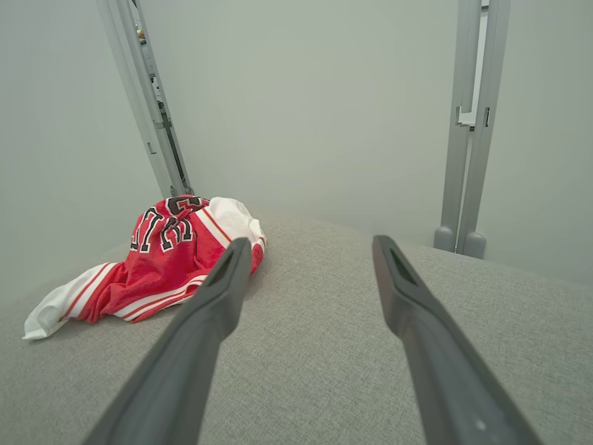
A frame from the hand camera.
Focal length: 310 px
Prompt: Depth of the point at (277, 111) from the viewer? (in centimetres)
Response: 85.8 centimetres

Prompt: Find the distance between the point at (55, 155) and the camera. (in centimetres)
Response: 77.0 centimetres

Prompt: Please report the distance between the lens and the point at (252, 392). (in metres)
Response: 0.248 metres

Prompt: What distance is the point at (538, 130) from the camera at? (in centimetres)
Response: 52.4 centimetres

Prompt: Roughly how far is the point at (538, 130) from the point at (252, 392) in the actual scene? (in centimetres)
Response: 61.8 centimetres

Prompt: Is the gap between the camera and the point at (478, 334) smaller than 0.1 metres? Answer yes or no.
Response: No

